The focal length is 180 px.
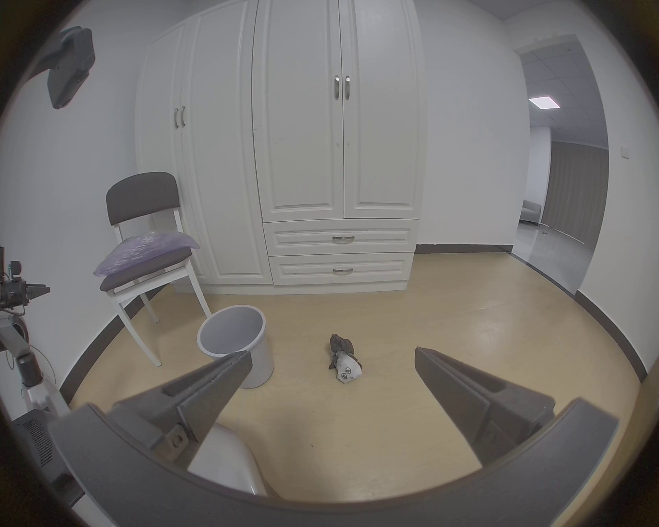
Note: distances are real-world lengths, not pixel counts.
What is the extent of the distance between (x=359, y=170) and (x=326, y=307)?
27.65 inches

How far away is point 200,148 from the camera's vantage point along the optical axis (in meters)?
0.645

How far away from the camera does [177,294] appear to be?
1.022m

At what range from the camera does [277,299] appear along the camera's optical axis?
101.9 centimetres

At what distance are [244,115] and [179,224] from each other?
63.2 cm

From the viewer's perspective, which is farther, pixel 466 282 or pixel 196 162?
pixel 466 282

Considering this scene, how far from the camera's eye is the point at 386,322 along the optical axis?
82.7cm

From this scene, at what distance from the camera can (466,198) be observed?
1.310 meters

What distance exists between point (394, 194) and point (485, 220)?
1381 mm

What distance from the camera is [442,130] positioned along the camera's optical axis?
1065mm

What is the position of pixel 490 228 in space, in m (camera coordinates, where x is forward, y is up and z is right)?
(1.433, 0.368, 1.655)

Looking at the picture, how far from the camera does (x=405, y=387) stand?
52.7 cm

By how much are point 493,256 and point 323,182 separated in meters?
1.925

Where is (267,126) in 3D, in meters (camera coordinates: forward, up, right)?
(0.634, 0.602, -0.270)

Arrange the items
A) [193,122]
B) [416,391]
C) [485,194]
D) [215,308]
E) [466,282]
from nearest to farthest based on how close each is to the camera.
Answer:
[416,391] < [193,122] < [215,308] < [466,282] < [485,194]

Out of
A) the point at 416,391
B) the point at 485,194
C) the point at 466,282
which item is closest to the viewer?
the point at 416,391

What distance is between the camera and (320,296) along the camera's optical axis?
3.415ft

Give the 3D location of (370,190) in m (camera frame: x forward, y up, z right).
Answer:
(0.783, 0.343, 0.191)

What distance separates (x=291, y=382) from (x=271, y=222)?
27.76 inches

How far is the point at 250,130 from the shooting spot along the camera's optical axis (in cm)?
63.6

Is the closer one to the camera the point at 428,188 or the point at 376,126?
the point at 376,126

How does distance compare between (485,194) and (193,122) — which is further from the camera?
(485,194)

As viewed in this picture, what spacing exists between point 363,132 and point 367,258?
0.613 m
